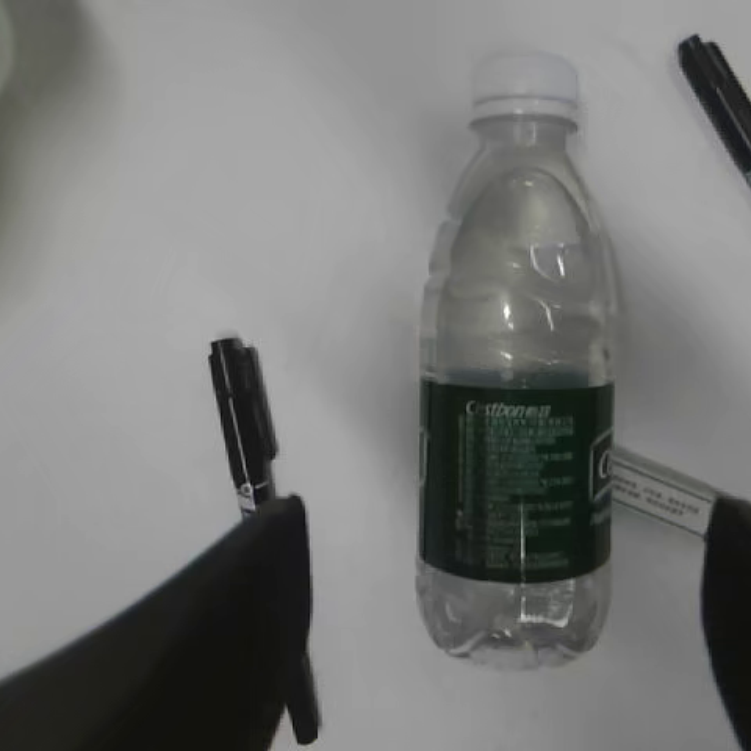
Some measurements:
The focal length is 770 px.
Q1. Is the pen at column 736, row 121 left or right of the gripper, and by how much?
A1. right: 0.079m

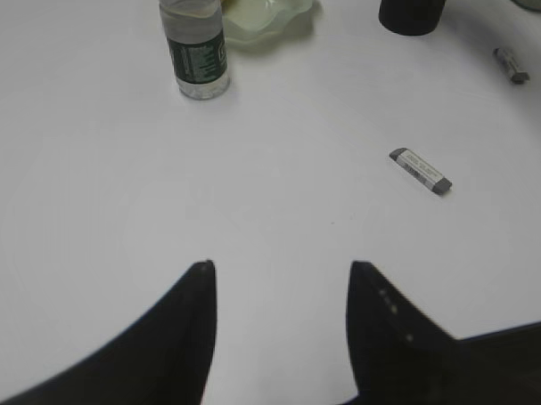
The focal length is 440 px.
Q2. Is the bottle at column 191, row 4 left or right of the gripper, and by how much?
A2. left: 0.079m

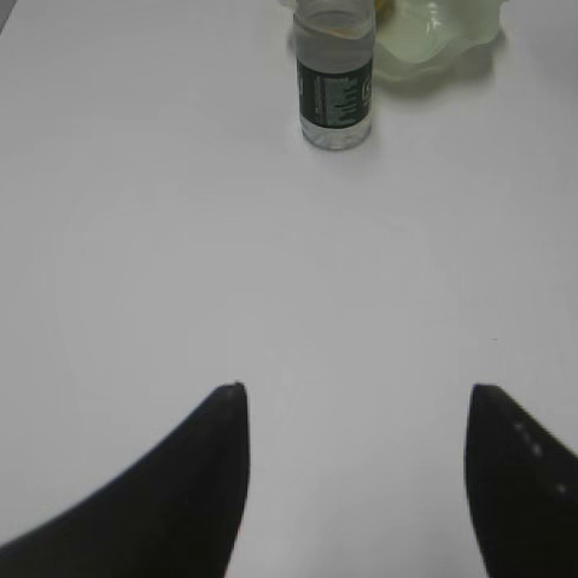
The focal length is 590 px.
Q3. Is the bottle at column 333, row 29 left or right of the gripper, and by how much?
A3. left: 0.011m

